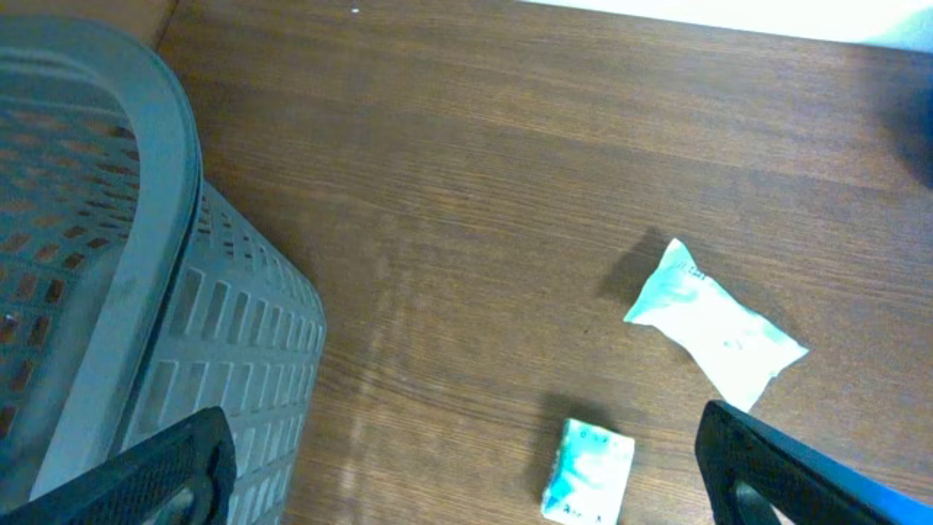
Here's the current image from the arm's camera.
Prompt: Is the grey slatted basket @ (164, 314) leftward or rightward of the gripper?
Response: left

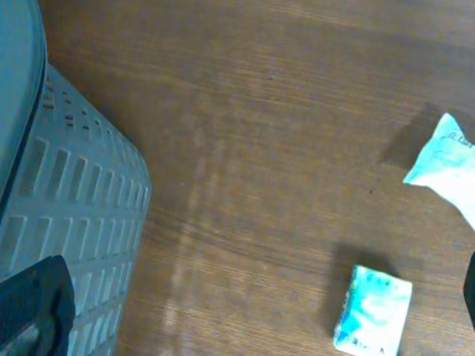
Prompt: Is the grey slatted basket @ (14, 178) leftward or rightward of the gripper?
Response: left

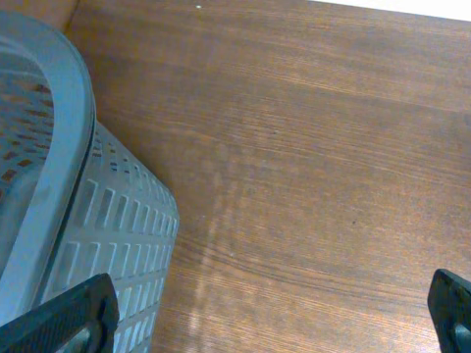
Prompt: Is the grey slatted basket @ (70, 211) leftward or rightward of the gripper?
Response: left

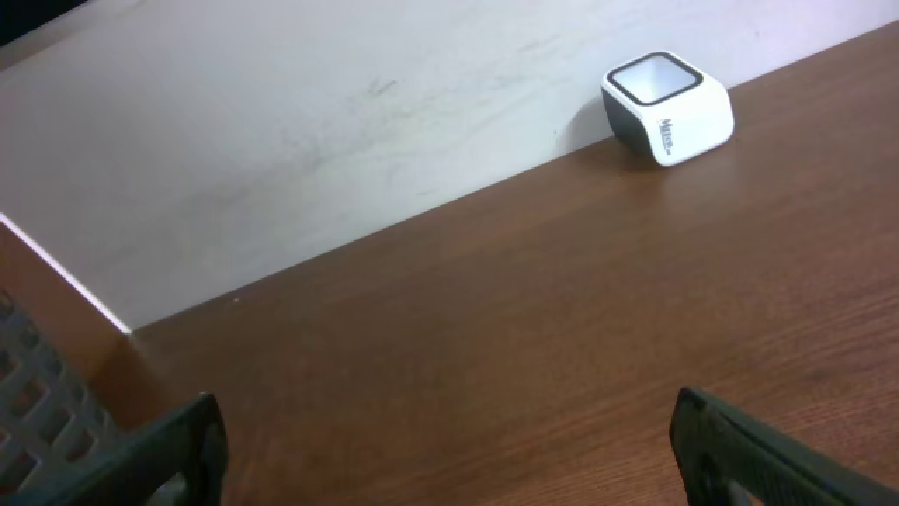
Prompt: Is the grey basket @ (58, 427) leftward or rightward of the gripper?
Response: left

